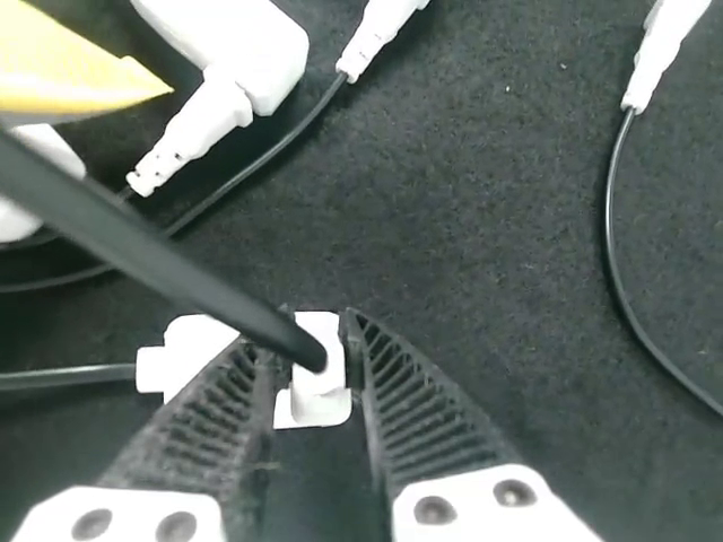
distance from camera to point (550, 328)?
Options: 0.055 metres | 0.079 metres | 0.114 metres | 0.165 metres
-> 0.165 metres
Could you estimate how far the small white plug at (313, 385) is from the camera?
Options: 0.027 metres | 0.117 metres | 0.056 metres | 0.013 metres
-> 0.117 metres
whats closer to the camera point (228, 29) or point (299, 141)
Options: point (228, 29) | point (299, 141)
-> point (228, 29)
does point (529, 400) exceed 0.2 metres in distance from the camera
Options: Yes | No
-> No
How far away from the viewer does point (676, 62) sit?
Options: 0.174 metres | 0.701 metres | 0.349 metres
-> 0.174 metres
